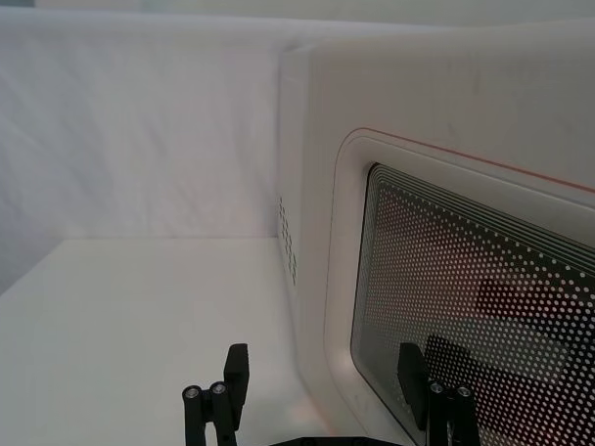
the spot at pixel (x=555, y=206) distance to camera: 0.098 m
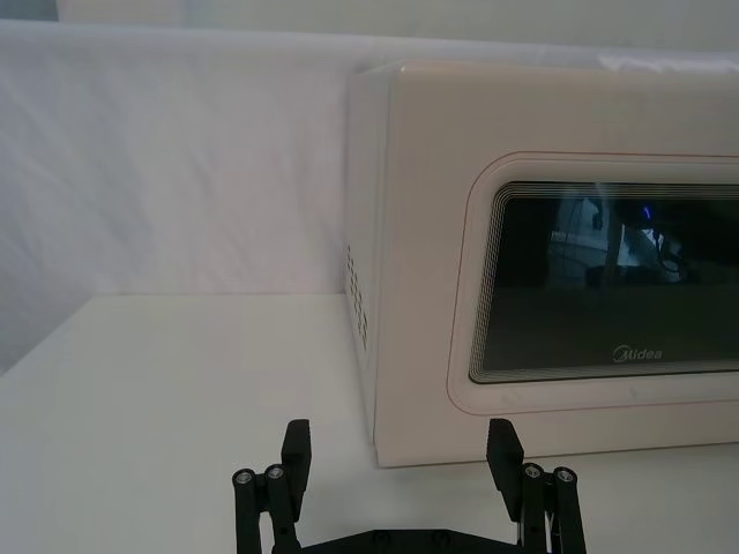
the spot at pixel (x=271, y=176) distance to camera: 0.501 m
